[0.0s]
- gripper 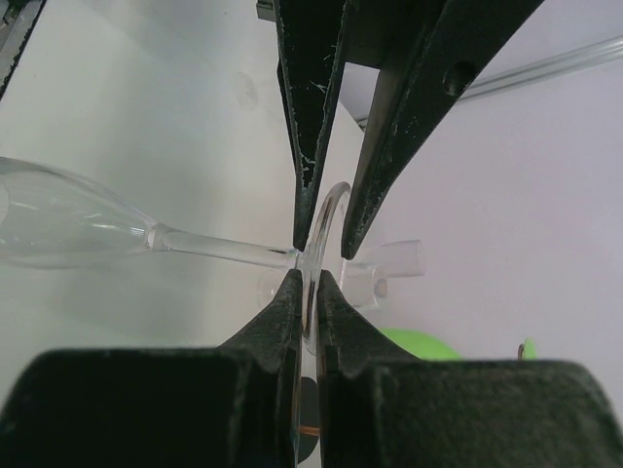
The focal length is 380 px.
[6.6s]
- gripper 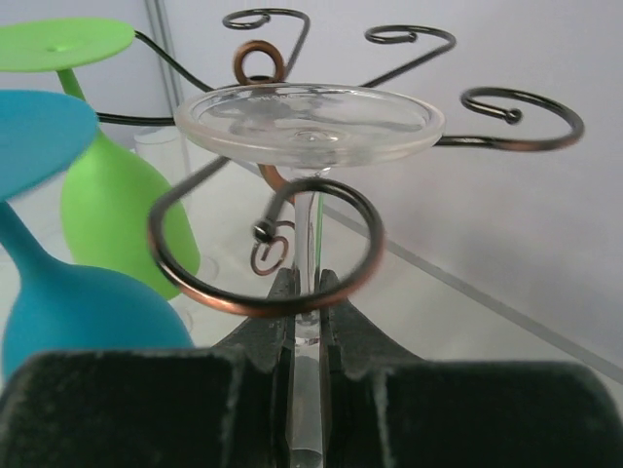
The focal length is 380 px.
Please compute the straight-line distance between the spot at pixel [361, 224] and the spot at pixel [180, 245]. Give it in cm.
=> 42.7 centimeters.
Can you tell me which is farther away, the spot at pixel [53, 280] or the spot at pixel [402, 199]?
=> The spot at pixel [402, 199].
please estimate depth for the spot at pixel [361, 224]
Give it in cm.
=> 64.4 centimeters.
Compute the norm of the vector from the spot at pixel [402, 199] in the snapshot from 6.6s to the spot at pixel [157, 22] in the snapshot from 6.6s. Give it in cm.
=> 66.0 centimeters.
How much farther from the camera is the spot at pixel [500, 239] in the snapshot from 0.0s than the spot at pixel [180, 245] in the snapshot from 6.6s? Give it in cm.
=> 52.1 centimeters.
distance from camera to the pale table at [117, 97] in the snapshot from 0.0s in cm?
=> 40.2 centimeters.
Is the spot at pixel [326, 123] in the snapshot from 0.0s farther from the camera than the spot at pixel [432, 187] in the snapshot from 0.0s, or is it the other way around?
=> The spot at pixel [432, 187] in the snapshot from 0.0s.
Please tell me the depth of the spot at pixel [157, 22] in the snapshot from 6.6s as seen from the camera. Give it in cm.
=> 80.5 centimeters.
